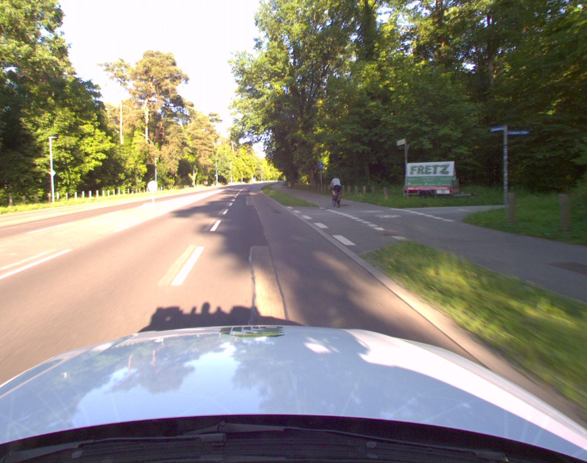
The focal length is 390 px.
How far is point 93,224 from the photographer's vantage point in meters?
13.4

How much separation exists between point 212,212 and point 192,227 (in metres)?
6.19

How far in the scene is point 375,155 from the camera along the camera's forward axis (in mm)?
32641

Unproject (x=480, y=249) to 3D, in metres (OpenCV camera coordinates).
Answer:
(3.79, 0.31, 8.73)

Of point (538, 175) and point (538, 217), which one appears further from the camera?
point (538, 175)

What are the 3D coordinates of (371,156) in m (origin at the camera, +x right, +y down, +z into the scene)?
(5.86, -5.80, 30.49)

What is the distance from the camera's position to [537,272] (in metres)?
6.67

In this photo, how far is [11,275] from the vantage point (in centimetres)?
614

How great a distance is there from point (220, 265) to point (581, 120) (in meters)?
23.8

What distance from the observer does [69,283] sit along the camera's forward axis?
224 inches

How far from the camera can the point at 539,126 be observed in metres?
21.4

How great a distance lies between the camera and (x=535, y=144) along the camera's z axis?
2235 centimetres

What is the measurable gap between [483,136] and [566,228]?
1599 centimetres

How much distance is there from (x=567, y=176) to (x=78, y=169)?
120 ft

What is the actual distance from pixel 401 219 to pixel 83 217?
13.6 metres

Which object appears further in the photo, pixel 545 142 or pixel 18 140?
pixel 18 140

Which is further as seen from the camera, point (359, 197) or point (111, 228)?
point (359, 197)

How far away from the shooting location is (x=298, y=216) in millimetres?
15874

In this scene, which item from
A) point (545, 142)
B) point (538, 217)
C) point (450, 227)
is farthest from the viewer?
point (545, 142)

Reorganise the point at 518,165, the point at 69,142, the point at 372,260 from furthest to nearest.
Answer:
the point at 69,142
the point at 518,165
the point at 372,260

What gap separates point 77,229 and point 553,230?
43.4 feet

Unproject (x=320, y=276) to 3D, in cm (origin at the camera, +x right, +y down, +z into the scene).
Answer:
(38, 67, 639)

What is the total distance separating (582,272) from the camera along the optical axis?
6639 millimetres
